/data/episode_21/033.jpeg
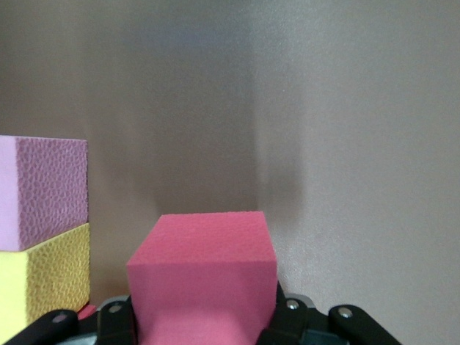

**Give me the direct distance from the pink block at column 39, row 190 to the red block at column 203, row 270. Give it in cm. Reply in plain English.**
~11.2 centimeters

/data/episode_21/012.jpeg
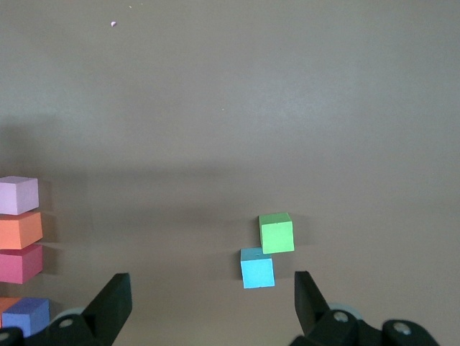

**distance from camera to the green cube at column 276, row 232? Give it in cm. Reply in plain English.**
About 52.8 centimeters from the camera.

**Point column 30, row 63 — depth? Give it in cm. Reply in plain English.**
Roughly 55.1 centimeters from the viewpoint.

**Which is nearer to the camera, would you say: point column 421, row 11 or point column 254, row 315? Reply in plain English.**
Going with point column 421, row 11.

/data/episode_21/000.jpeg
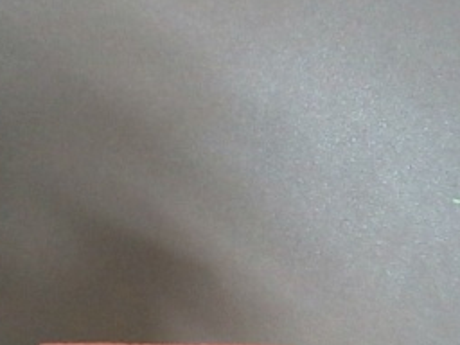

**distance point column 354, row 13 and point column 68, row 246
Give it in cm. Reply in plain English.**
It comes to 12.1 centimeters.

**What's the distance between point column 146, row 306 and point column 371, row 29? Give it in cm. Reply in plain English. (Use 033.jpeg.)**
20.0 centimeters or so.

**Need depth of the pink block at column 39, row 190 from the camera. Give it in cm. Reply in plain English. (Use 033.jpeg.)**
Around 15.6 centimeters.

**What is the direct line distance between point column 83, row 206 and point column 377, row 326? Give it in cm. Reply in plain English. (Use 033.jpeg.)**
~18.5 centimeters

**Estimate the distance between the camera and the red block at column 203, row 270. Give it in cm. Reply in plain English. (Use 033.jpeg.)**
Its depth is about 10.4 centimeters.

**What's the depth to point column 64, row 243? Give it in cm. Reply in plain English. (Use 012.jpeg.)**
Around 60.7 centimeters.

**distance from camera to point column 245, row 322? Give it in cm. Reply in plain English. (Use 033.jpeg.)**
11.0 centimeters, roughly.

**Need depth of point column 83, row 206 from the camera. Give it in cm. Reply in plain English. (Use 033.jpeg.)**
19.7 centimeters.

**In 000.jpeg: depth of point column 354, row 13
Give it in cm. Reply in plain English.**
Close to 22.7 centimeters.

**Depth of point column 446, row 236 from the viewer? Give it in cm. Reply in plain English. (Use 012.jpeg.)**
Estimated at 57.4 centimeters.

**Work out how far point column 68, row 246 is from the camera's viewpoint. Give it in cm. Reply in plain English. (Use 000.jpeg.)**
23.1 centimeters.

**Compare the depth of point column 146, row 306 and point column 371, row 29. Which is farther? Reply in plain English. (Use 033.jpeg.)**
Point column 371, row 29 lies farther out.

